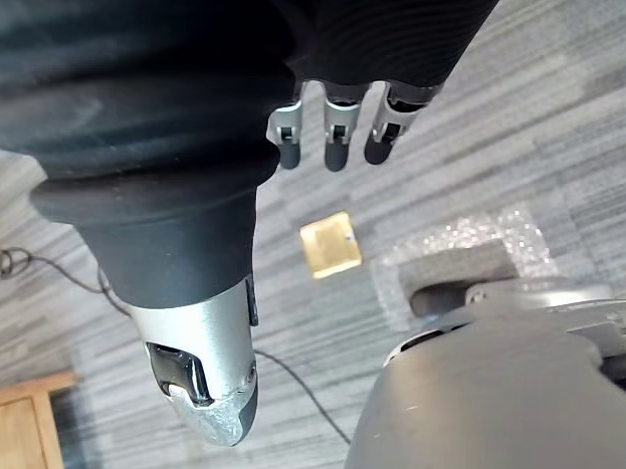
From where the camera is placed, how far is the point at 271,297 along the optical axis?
2.292 ft

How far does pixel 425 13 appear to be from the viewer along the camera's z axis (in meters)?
0.069

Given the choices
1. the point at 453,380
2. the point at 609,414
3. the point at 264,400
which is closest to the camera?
the point at 609,414

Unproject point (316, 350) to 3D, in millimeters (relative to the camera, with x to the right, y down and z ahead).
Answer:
(6, 251, 650)

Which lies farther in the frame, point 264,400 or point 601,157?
point 264,400

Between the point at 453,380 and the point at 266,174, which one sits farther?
the point at 453,380

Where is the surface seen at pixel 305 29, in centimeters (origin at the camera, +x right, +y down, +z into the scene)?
(-0.1, -4.1, 6.3)

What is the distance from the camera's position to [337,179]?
676 mm

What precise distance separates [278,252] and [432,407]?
0.591 m

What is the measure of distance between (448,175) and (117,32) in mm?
635

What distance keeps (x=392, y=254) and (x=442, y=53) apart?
0.553m

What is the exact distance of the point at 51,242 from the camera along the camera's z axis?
1.013m

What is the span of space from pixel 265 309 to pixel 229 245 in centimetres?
66.2

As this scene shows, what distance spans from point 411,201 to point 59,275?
1.113 m

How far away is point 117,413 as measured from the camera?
2.678ft

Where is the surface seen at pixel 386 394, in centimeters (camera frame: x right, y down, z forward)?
(3.8, 8.3, 15.7)

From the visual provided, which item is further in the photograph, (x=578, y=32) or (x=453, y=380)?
(x=578, y=32)

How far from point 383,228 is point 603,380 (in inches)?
20.46

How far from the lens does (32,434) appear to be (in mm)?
701

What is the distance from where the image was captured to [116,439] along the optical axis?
0.807 m

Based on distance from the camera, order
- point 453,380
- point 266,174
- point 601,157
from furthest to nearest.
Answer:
point 601,157 → point 453,380 → point 266,174

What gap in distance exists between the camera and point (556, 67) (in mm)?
562

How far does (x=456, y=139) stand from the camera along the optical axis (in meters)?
0.603
